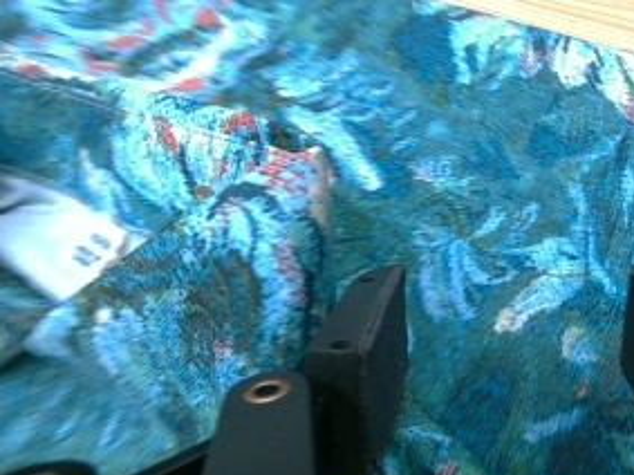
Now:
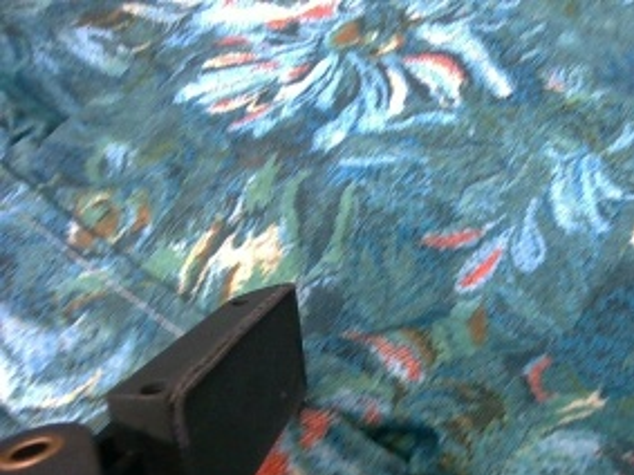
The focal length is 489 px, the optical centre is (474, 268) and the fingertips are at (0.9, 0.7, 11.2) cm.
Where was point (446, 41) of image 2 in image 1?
[317, 131]
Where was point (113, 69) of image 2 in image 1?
out of view
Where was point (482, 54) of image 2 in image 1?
[353, 147]
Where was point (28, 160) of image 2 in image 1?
out of view
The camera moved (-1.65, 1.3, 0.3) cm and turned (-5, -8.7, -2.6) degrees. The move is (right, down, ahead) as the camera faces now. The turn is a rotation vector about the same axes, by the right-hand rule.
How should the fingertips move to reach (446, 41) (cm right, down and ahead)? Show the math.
Match in image 1: (317, 131)
Lens distortion: small
Without the rotation = (317, 131) rotated by (5, 8.7, 2.6) degrees = (400, 84)
Parallax in x = 400 - 446 = -46 px
Pixels from centre = 400 - 474 = -74 px
Depth = (focal length · move right - pixels from centre · move ahead) / parallax = (489 · (-1.65) - (-74) · 0.3) / (-46) = (-806.85 - (-22.2)) / (-46) = -784.65 / (-46) = 17.1 cm
Right of the camera = (x - centre x) · depth / focal length = (446 - 474) · 17.1 / 489 = -1.0 cm
Down from the camera = (y - centre y) · depth / focal length = (41 - 268) · 17.1 / 489 = -7.9 cm
From the fingertips = (right, down, depth) - fingertips = (-1.0, -7.9, 17.1) - (0.9, 0.7, 11.2) = (-1.9, -8.6, 5.9) cm
Is that point where the fingertips would close? no
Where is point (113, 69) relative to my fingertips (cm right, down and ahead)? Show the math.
Match in image 1: out of view, so can't triangulate
Estimated depth ≈ 18.1 cm
Right of the camera ≈ -13.5 cm
Down from the camera ≈ -7.5 cm
From the fingertips = (right, down, depth) - fingertips = (-13.5, -7.5, 18.1) - (0.9, 0.7, 11.2) = (-14.4, -8.2, 6.9) cm
Is that point where the fingertips would close? no
